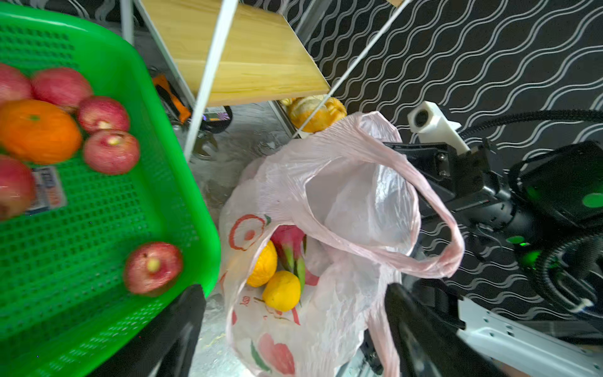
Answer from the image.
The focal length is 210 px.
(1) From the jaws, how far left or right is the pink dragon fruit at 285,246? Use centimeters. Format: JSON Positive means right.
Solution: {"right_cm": -1.4}
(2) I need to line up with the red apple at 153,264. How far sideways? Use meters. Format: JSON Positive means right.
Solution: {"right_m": -0.162}
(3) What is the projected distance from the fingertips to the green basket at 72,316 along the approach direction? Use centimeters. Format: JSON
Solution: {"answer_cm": 8.0}
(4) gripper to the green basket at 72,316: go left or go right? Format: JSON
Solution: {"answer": "left"}
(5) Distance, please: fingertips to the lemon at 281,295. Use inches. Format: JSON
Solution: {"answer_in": 9.5}
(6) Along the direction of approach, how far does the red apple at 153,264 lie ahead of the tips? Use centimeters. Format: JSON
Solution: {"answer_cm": 11.5}
